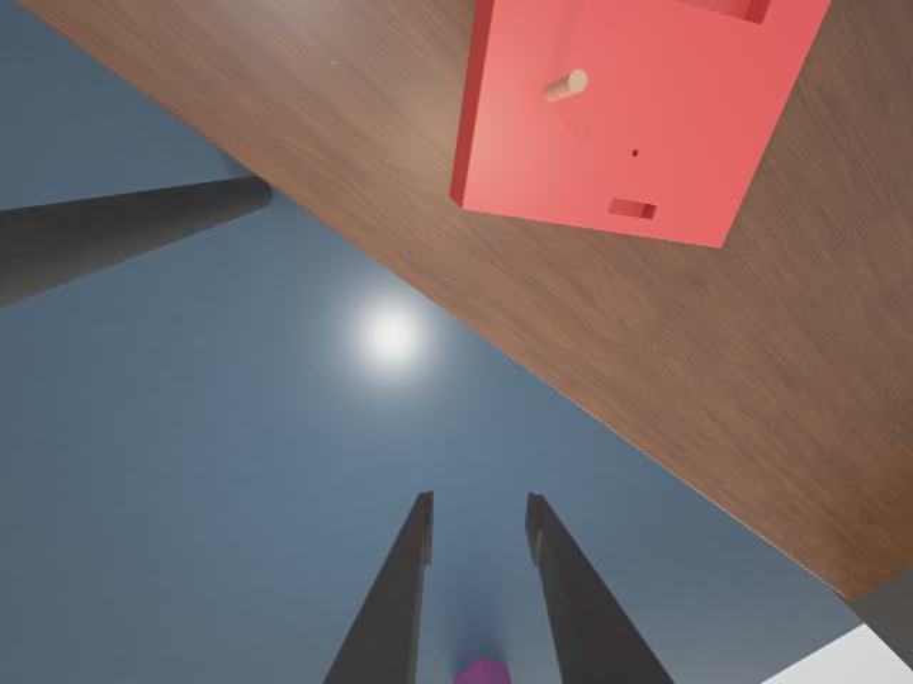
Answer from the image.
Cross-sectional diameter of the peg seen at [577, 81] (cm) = 1.0
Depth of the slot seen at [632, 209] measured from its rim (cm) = 1.4
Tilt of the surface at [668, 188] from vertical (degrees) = 90
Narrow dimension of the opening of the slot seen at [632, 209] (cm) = 1.0
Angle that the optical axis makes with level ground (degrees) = 63
